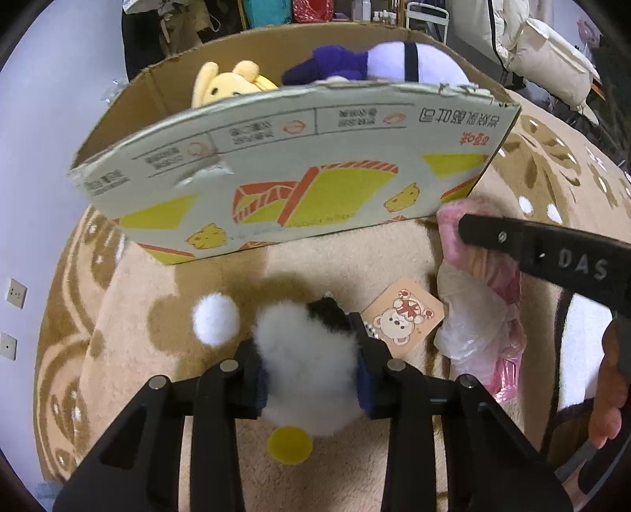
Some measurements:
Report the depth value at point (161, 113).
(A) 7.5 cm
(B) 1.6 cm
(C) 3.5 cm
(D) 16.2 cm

D

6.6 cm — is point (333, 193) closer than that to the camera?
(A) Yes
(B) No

B

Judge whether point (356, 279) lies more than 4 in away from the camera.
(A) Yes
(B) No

A

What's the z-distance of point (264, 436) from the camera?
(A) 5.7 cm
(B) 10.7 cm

B

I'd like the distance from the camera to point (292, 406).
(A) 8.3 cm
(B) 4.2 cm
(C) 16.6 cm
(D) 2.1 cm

A

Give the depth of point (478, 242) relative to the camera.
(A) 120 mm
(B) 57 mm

A

